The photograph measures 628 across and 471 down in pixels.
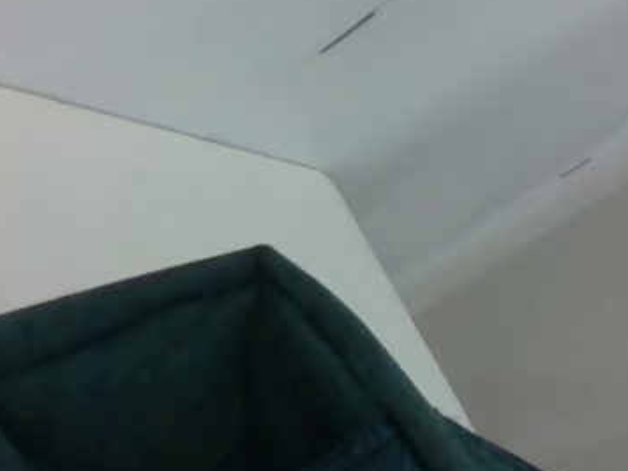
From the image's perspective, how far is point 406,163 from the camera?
3.259 ft

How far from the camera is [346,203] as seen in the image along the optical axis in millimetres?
1022

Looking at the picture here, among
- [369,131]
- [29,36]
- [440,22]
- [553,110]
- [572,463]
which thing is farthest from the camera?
[572,463]

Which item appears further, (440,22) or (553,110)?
(553,110)

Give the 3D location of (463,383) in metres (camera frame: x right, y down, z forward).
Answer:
(0.218, 0.217, 1.571)

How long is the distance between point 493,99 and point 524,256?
2.075 ft

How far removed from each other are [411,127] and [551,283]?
67.9 cm

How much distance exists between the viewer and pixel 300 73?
71.2 centimetres

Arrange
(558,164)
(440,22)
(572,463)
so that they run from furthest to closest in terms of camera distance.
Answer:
(572,463) → (558,164) → (440,22)

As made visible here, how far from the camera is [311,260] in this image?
791 mm

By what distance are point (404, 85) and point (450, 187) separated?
1.099 feet

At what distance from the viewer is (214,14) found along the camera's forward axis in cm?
59.1

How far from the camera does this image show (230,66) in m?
0.66

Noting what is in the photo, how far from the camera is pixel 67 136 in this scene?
1.939 feet

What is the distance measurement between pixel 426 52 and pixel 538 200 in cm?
61.6

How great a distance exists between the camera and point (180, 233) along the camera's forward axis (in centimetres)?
63.8

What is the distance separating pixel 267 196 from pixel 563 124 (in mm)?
440

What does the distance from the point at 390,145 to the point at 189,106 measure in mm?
288

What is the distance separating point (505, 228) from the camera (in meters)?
1.41

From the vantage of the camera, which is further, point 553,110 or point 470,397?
point 470,397

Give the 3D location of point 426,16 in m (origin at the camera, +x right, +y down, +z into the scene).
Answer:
(0.074, -0.145, 0.720)

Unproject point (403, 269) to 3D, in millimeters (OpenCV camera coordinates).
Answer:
(113, 43, 1365)
